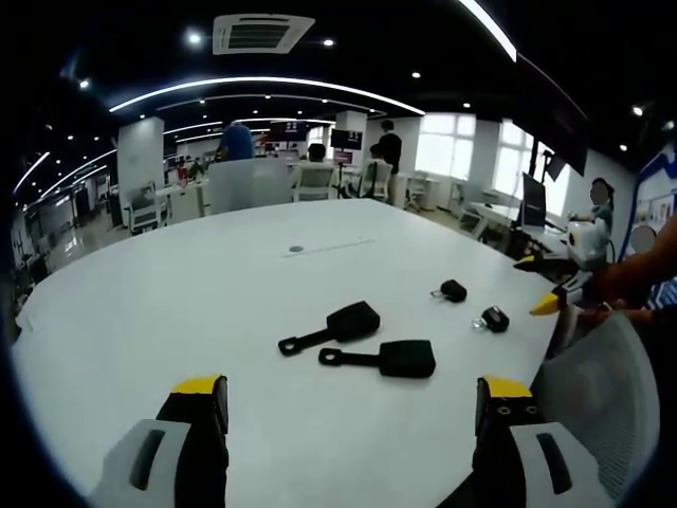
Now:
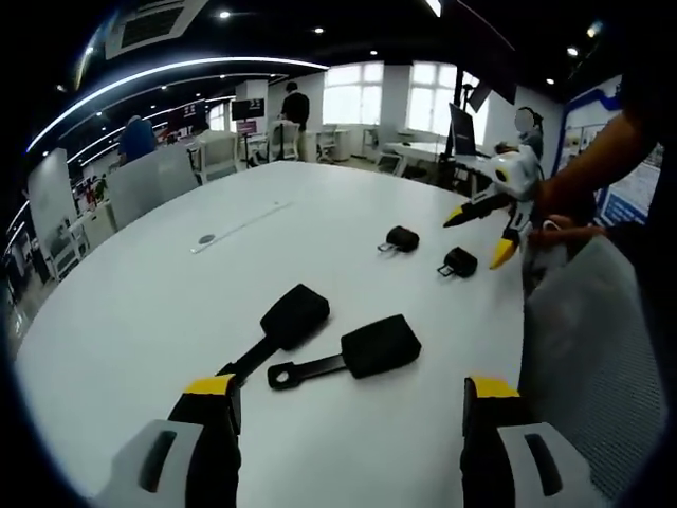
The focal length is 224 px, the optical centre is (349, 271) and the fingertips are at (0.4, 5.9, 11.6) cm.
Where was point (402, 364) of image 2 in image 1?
[419, 376]
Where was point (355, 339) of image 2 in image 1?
[390, 347]
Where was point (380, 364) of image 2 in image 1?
[402, 371]
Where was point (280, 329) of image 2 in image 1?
[339, 327]
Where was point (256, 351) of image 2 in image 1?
[316, 336]
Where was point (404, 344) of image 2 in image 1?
[424, 361]
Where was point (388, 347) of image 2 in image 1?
[412, 360]
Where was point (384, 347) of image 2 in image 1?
[408, 359]
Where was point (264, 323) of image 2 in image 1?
[329, 319]
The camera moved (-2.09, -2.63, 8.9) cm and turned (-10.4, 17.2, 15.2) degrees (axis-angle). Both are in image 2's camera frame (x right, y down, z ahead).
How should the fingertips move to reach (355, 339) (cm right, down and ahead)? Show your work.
Match in image 1: (390, 347)
Lens distortion: small
With the camera's turn undone = (390, 347) rotated by (10.4, -17.2, -15.2) degrees = (335, 299)
Shift in y = 299 − 339 = -40 px
Pixels from centre = 299 − 271 = 28 px
Depth = (focal length × move down − pixels from centre × move ahead) ÷ shift = (224 × (-2.63) − 28 × 8.9) ÷ (-40) = (-589.12 − 249.2) ÷ (-40) = -838.32 ÷ (-40) = 21.0 cm
Right of the camera ≈ 0.6 cm
Down from the camera ≈ 6.5 cm
Offset = (right, down, depth) − fingertips = (0.6, 6.5, 21.0) − (0.4, 5.9, 11.6) = (0.2, 0.6, 9.4) cm
Between the fingers? no
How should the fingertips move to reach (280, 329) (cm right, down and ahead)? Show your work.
Match in image 1: (339, 327)
Lens distortion: too large to triangulate
Depth ≈ 22.3 cm
Right of the camera ≈ -7.2 cm
Down from the camera ≈ 6.1 cm
Offset = (right, down, depth) − fingertips = (-7.2, 6.1, 22.3) − (0.4, 5.9, 11.6) = (-7.6, 0.2, 10.7) cm
Between the fingers? no
